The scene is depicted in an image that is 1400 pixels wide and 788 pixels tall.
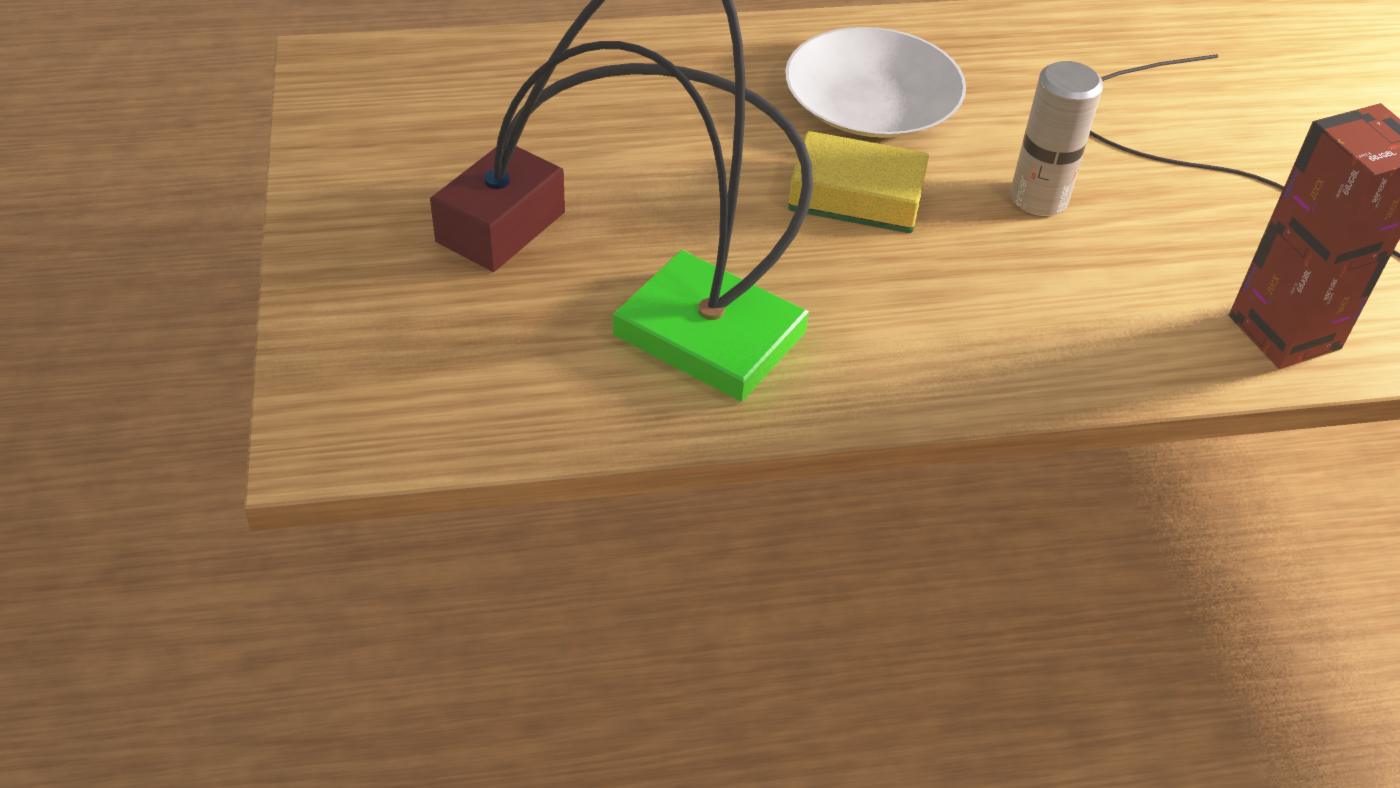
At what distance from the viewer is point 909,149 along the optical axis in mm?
1295

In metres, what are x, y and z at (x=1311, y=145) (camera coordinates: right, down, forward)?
(0.455, -0.185, 1.077)

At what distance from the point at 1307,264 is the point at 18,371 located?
1.682 meters

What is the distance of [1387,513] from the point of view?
1946mm

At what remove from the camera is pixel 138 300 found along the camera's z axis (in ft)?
6.958

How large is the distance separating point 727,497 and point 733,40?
0.944 metres

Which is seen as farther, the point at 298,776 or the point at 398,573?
the point at 398,573

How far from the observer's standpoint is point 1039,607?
5.968 feet

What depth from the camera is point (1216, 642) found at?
1.795 metres

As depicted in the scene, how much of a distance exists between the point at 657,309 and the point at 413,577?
788mm

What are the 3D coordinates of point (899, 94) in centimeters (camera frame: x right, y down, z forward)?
(19.4, -29.1, 140.5)

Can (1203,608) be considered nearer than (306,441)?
No

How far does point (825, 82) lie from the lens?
4.630 ft

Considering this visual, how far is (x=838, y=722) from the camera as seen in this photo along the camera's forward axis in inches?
66.82

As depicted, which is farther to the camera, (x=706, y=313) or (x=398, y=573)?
(x=398, y=573)

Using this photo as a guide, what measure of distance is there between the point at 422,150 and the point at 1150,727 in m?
1.071

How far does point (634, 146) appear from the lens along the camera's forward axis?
1.340 metres

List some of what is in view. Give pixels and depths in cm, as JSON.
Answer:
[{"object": "can", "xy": [1055, 137], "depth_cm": 122.8}, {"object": "sponge", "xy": [862, 182], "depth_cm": 126.0}]
